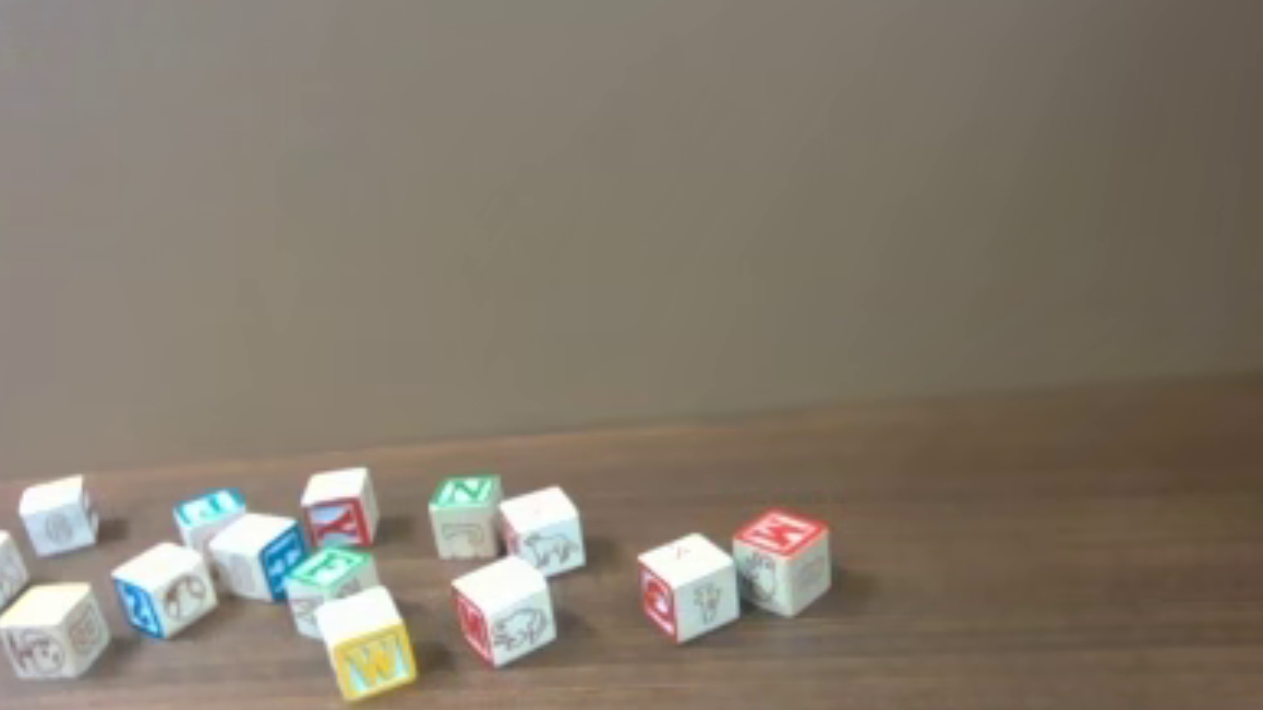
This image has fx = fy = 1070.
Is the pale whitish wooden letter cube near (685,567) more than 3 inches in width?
No
